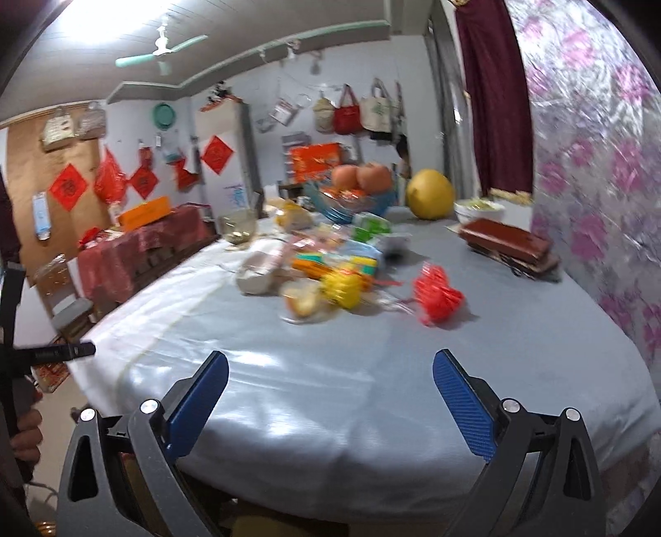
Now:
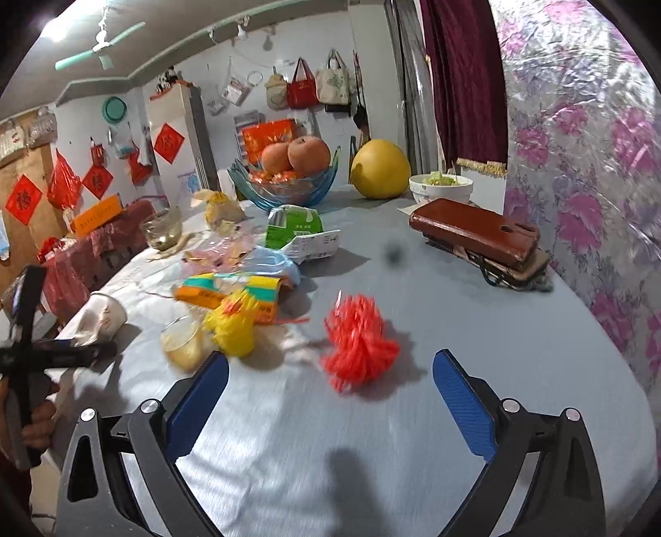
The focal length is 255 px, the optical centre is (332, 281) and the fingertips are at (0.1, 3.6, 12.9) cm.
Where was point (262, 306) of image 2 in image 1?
[362, 277]
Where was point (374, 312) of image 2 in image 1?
[445, 276]
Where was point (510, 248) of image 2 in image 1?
[529, 250]
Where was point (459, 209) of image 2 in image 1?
[495, 225]
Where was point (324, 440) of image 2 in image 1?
[423, 349]
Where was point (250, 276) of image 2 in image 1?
[351, 256]
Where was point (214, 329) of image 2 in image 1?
[335, 284]
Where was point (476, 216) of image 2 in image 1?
[507, 230]
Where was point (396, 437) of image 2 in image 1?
[468, 348]
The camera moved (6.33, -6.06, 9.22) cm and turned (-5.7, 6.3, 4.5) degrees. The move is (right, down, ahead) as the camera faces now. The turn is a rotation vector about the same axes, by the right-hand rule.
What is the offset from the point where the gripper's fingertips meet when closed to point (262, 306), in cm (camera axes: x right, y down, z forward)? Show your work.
Same point in image 1: (362, 277)
Lens distortion: small
Corrected for the turn = (362, 277) rotated by (5.7, -6.3, -4.5) degrees = (333, 250)
Shift in x = 333 − 262 = 71 px
Pixels from centre = 333 − 332 = 1 px
Depth = (focal length × move right − pixels from centre × move ahead) ÷ shift = (255 × 6.33 − 1 × 9.22) ÷ 71 = (1614.15 − 9.22) ÷ 71 = 1604.93 ÷ 71 = 22.6 cm
Right of the camera ≈ -6.4 cm
Down from the camera ≈ 2.3 cm
Offset = (right, down, depth) − fingertips = (-6.4, 2.3, 22.6) − (0.1, 3.6, 12.9) = (-6.5, -1.3, 9.7) cm
If I closed now, would that point be between the fingertips? no
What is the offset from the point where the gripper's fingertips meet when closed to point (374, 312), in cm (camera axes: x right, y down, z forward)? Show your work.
Same point in image 1: (445, 276)
Lens distortion: small
Corrected for the turn = (445, 276) rotated by (5.7, -6.3, -4.5) degrees = (412, 244)
Shift in y = 244 − 312 = -68 px
Pixels from centre = 244 − 281 = -37 px
Depth = (focal length × move down − pixels from centre × move ahead) ÷ shift = (255 × (-6.06) − (-37) × 9.22) ÷ (-68) = (-1545.3 − (-341.14)) ÷ (-68) = -1204.16 ÷ (-68) = 17.7 cm
Right of the camera = (x − centre x) × depth ÷ focal length = (374 − 332) × 17.7 ÷ 255 = 2.9 cm
Down from the camera = (y − centre y) × depth ÷ focal length = (312 − 281) × 17.7 ÷ 255 = 2.2 cm
Offset = (right, down, depth) − fingertips = (2.9, 2.2, 17.7) − (0.1, 3.6, 12.9) = (2.8, -1.4, 4.8) cm
If I closed now, would that point be between the fingertips? no
